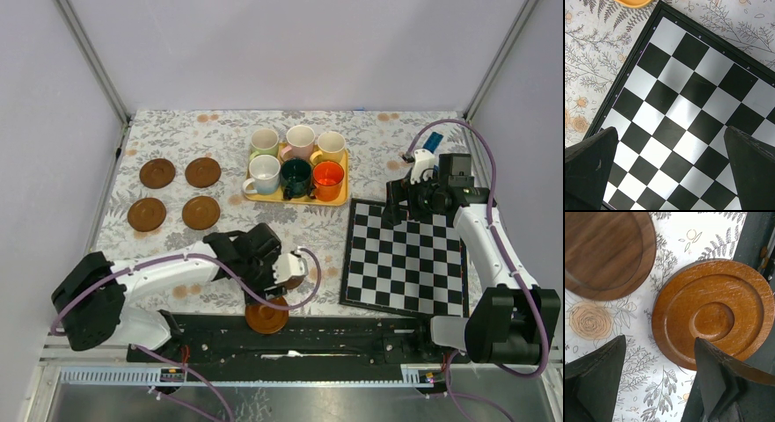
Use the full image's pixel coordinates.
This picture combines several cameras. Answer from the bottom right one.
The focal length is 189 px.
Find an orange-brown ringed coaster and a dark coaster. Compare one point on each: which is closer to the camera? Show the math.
Orange-brown ringed coaster: at (714, 312), depth ≈ 16.8 cm
Dark coaster: at (594, 253), depth ≈ 14.4 cm
Compare the depths: 14.4 < 16.8
Closer: dark coaster
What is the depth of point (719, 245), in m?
0.150
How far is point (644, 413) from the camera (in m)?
0.232
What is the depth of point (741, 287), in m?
0.155
